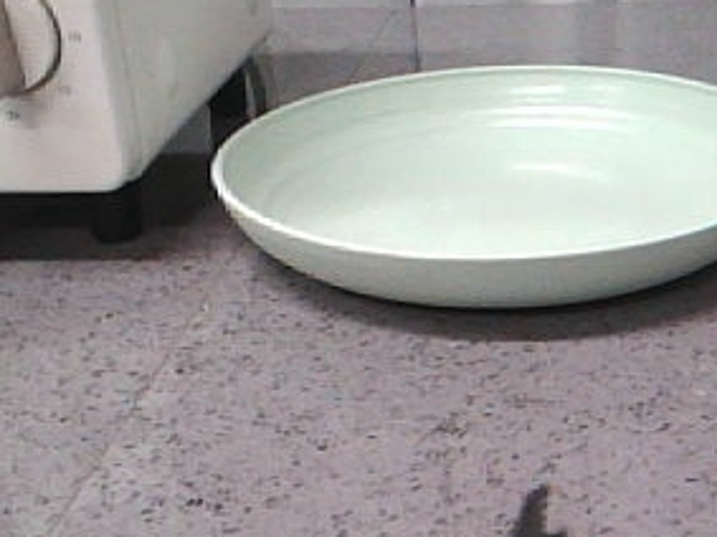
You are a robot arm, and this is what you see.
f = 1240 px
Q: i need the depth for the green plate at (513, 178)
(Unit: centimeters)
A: 45.8 cm
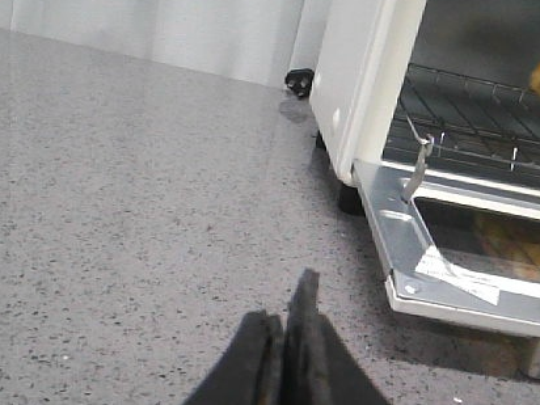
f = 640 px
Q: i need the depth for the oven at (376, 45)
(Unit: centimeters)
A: 37.7 cm
